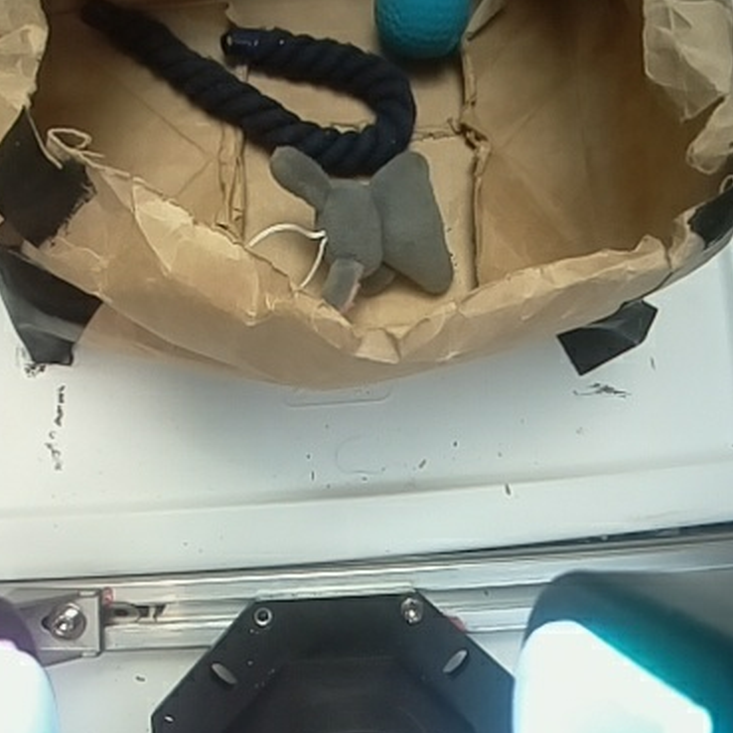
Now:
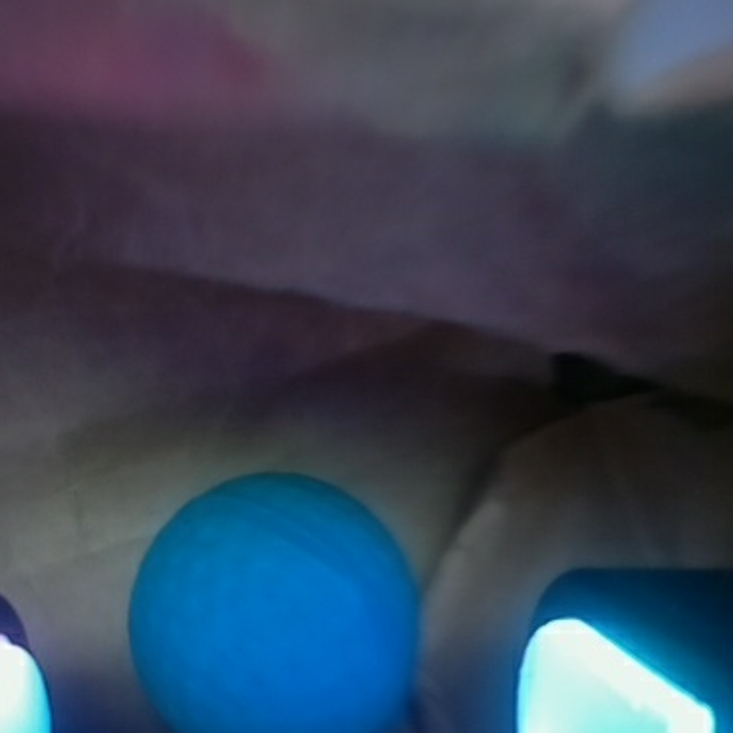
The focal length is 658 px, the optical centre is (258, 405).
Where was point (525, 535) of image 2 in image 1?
[519, 23]
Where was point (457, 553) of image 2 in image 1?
[490, 23]
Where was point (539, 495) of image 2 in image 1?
[529, 11]
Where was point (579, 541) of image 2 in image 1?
[540, 31]
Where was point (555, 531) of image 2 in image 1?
[531, 25]
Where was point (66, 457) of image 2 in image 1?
out of view
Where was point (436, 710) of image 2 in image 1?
[468, 72]
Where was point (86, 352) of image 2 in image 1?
out of view
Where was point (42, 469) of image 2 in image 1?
out of view
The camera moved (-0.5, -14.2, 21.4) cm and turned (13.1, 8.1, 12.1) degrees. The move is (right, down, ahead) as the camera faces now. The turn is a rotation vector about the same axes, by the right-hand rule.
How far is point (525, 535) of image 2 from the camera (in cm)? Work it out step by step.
In image 1: (519, 23)
Lens distortion: too large to triangulate
Depth ≈ 11.6 cm
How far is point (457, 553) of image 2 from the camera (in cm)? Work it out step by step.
In image 1: (490, 23)
Lens distortion: too large to triangulate
Depth ≈ 11.5 cm
